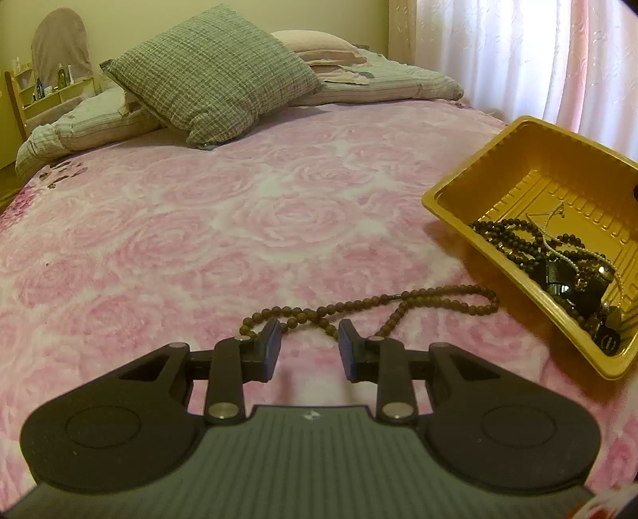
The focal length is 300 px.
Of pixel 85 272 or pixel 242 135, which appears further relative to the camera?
pixel 242 135

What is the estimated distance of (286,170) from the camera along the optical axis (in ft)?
1.435

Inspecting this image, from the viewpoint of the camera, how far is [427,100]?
0.932 metres

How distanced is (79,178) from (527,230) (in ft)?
2.501

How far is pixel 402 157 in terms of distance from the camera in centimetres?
49.6

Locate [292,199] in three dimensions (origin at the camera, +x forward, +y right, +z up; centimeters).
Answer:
(36.7, -2.4, 6.6)

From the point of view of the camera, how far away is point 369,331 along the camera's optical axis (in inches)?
8.07

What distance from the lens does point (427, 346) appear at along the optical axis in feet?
0.622

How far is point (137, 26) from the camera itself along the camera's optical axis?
1.166 meters

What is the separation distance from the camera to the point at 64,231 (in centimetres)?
31.4

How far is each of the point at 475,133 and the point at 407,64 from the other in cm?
149.9

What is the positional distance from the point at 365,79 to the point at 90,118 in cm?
83.2

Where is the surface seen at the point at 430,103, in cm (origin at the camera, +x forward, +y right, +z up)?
(89.8, 42.2, 52.8)

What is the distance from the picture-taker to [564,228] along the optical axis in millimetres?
237

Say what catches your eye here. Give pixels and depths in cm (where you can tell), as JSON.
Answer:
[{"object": "pink rose bedspread", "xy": [199, 223], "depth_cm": 32.4}, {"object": "brown bead necklace", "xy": [371, 308]}, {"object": "yellow tray", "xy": [479, 235]}]

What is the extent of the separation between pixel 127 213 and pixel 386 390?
1.292 ft

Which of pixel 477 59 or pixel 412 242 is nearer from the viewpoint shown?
pixel 412 242
